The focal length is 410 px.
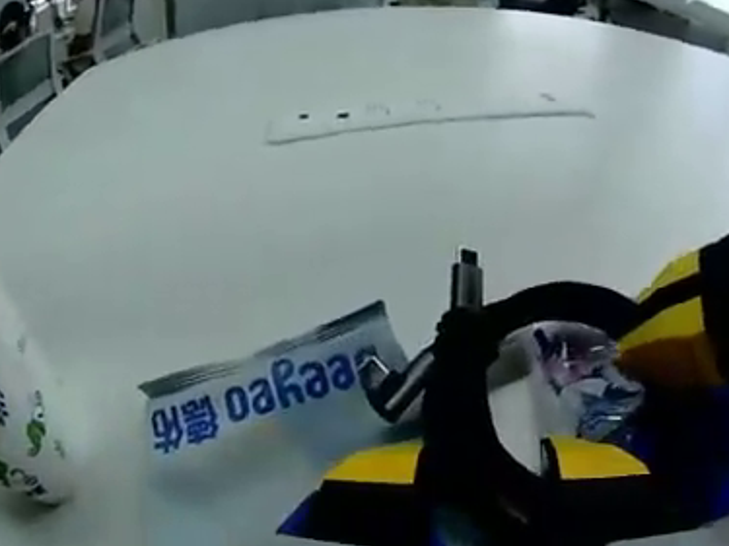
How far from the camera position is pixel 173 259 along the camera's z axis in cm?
20.9

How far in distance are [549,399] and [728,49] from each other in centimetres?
259.8

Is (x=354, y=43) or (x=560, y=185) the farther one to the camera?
(x=354, y=43)

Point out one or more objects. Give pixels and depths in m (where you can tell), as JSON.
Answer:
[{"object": "coiled black cable", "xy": [463, 374]}, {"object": "wide white table", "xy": [298, 208], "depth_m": 0.232}]

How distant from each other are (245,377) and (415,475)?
0.07m

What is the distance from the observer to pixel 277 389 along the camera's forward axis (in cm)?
13.1

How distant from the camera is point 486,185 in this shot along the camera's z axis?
0.24 metres

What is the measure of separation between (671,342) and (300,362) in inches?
4.84

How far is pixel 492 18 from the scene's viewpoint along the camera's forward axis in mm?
661

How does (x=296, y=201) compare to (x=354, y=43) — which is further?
(x=354, y=43)

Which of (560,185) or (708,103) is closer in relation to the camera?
(560,185)

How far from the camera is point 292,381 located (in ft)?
0.44

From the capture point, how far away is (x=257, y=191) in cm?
24.7

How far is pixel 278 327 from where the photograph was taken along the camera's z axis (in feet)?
0.57

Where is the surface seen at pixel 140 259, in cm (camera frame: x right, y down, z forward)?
(-13.0, -0.7, 21.2)

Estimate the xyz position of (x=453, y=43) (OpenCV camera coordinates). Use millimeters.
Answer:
(106, -314, 491)

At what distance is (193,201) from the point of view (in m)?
0.25

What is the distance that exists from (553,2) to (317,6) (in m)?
1.72
